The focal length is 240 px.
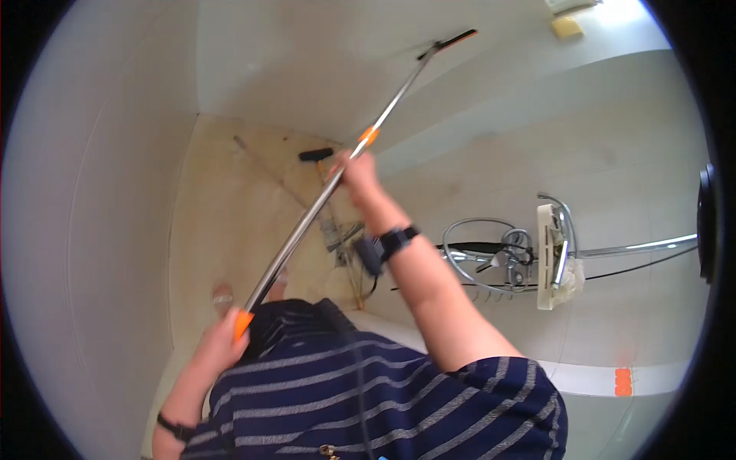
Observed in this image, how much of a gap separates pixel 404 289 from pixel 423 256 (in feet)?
0.19

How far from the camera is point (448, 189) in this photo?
0.77 m

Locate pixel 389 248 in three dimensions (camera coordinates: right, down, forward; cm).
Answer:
(5.1, 3.7, 36.8)

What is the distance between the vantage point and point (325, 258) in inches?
54.55

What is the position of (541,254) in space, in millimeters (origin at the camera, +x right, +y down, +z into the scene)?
(471, 77, 463)

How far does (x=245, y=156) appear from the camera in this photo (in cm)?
119.4

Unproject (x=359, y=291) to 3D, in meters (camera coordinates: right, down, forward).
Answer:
(0.014, 0.413, 1.414)

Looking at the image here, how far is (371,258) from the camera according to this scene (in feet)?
1.22

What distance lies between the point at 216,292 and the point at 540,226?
4.168ft

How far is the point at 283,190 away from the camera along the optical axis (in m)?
1.24

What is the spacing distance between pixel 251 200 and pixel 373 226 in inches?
38.50

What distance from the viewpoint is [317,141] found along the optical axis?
1365 mm

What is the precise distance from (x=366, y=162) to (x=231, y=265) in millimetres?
875

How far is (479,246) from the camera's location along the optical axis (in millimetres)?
680

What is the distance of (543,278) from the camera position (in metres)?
0.45

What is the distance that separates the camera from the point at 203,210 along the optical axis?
3.281ft
